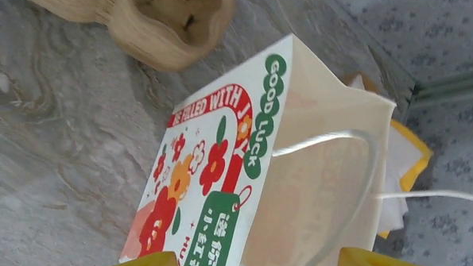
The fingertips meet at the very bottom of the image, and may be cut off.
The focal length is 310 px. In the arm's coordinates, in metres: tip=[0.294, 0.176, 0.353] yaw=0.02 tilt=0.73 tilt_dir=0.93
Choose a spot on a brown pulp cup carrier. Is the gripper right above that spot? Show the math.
Brown pulp cup carrier: pixel (164, 7)
Going straight down, the gripper lands at: (128, 204)
Error right in the picture ≈ 0.019 m
Error up in the picture ≈ 0.214 m
Picture right, in the arm's axes = (cos(yaw), sin(yaw)) = (cos(0.02), sin(0.02)) = (1.000, 0.020)
Picture up, in the arm's axes = (-sin(yaw), cos(yaw)) = (-0.020, 1.000)
Move = error right × picture right + error up × picture up = 0.019 × (1.000, 0.020) + 0.214 × (-0.020, 1.000) = (0.015, 0.214) m
Target = tip + move = (0.294, 0.176) + (0.015, 0.214) = (0.309, 0.390) m
Distance to move = √(0.015² + 0.214²) = 0.215 m
Lined up (within 0.02 m)? 0.215 ≥ 0.02, so no
